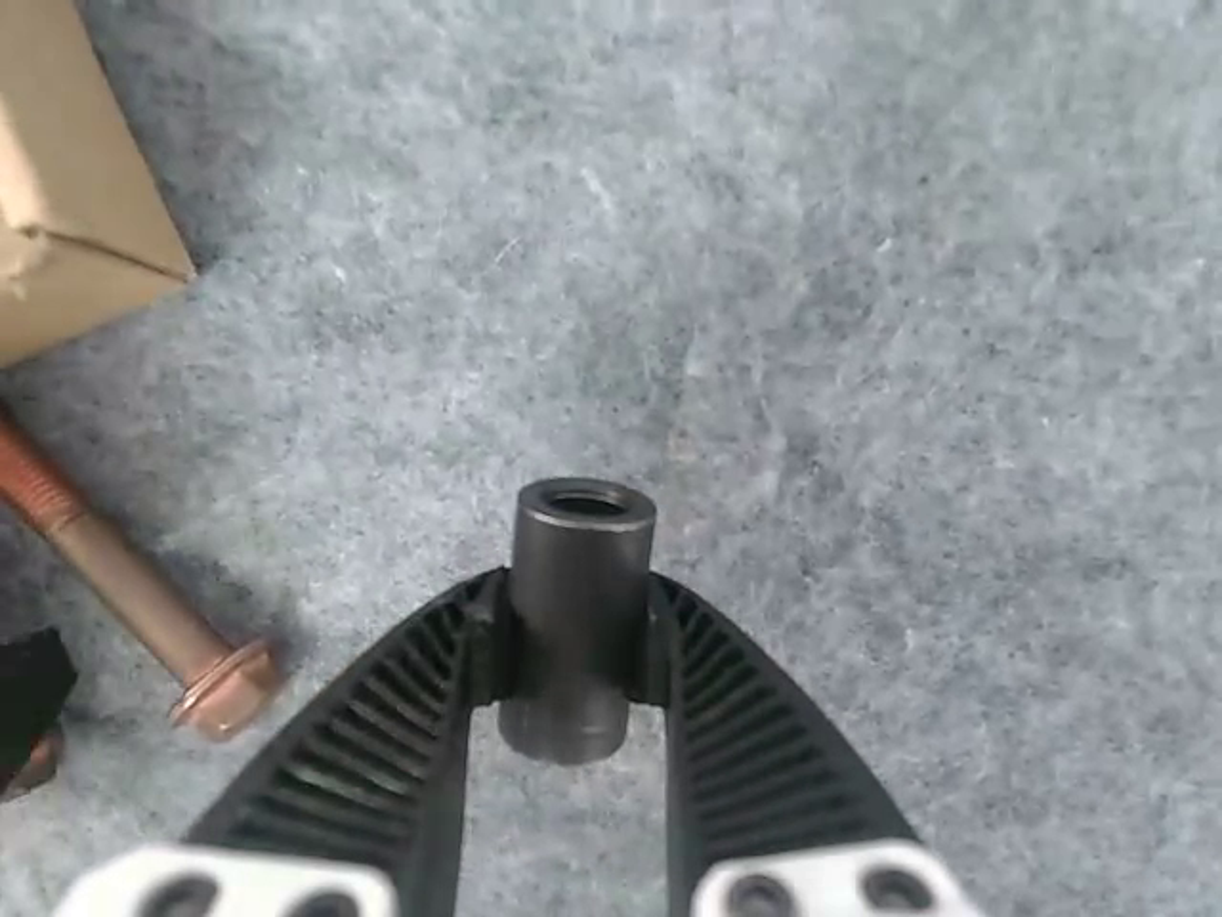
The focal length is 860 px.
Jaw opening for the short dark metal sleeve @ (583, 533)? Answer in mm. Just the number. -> 18
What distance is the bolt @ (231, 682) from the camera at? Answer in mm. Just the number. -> 148
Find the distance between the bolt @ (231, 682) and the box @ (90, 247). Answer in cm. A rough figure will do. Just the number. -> 7
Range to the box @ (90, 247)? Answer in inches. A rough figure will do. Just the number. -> 5
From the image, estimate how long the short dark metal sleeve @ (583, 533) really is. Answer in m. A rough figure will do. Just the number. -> 0.04
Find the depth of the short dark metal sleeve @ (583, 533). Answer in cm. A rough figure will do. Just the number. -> 11
